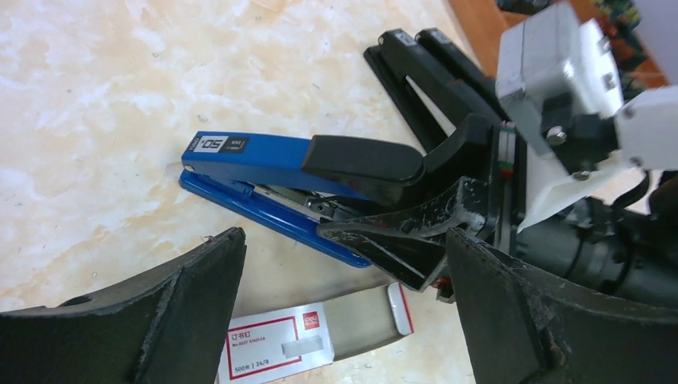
The actual distance between the spot at pixel (164, 341) and the spot at pixel (1, 147) is close to 0.204 m.
The spot at pixel (412, 16) lies at a distance from the spot at pixel (204, 102) of about 0.279 m.
The camera's distance to the spot at pixel (647, 122) comes out to 0.103 m.
Between the spot at pixel (394, 172) and the spot at pixel (204, 102), the more distant from the lens is the spot at pixel (204, 102).
The camera sees the spot at pixel (412, 16) at a depth of 0.411 m.
The direct distance between the spot at pixel (413, 293) and the spot at pixel (647, 122) works out to 0.198 m.
